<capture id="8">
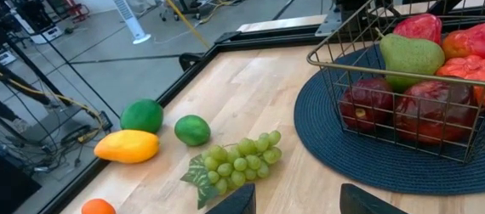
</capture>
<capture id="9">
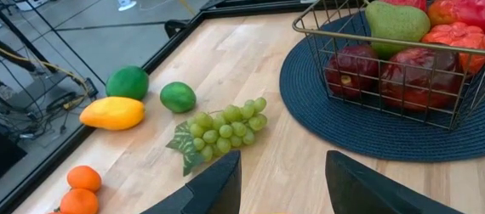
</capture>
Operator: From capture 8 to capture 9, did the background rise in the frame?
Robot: yes
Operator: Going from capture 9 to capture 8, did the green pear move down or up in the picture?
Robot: down
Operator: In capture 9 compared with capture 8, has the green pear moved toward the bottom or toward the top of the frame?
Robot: toward the top
